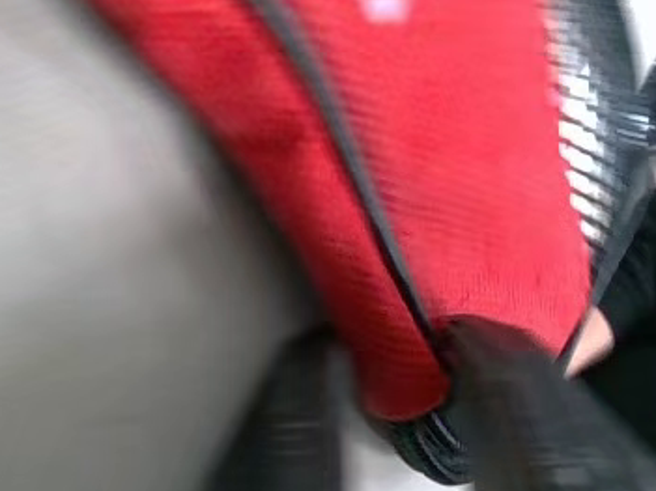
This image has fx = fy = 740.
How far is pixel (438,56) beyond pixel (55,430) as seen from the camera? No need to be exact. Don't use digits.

Thirty-one millimetres.

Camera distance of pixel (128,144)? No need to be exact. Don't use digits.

Eighty millimetres.

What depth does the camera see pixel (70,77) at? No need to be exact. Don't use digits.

Seventy-seven millimetres.

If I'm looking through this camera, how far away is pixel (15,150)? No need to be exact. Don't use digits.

Seventy-three millimetres.

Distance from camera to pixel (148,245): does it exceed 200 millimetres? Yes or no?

No.

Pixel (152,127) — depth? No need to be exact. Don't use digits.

Eighty-one millimetres.

